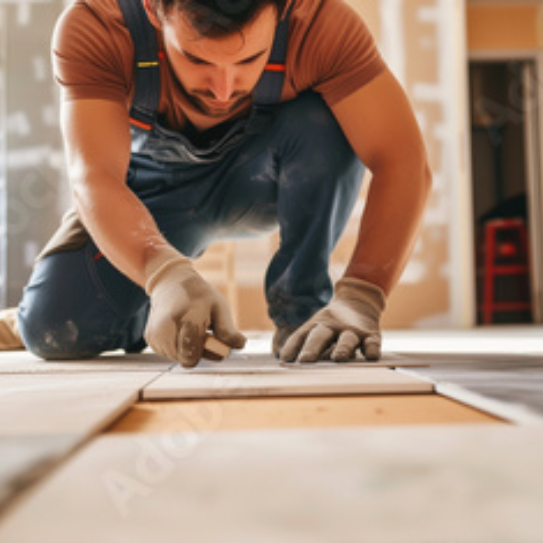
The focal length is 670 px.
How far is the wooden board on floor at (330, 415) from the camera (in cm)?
67.1
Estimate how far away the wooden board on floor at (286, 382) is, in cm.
81.6
